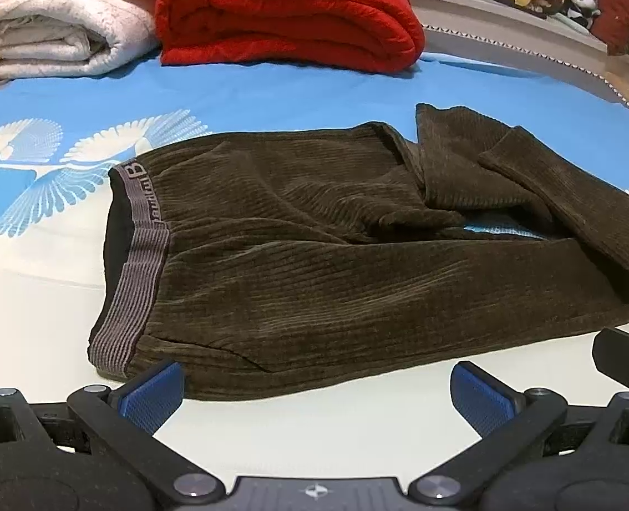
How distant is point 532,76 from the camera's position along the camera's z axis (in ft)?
3.121

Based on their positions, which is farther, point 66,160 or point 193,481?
point 66,160

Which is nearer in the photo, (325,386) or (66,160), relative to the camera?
(325,386)

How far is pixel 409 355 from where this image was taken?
0.359m

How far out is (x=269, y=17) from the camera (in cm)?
76.7

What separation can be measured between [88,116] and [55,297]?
43.7cm

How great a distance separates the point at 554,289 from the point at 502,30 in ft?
3.666

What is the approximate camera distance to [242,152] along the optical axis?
549 mm

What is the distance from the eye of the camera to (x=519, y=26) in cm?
109.5

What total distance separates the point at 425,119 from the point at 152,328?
1.714 ft

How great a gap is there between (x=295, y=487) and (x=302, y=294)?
12.80 inches

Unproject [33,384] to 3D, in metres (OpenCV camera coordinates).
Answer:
(-0.267, 0.119, 0.312)

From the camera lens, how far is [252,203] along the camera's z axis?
47.4 cm

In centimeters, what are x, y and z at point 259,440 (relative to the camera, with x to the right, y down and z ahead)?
(-4.5, 14.7, 30.6)

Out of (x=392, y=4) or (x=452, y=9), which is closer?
(x=392, y=4)

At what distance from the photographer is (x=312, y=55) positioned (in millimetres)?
827

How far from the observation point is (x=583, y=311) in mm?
392
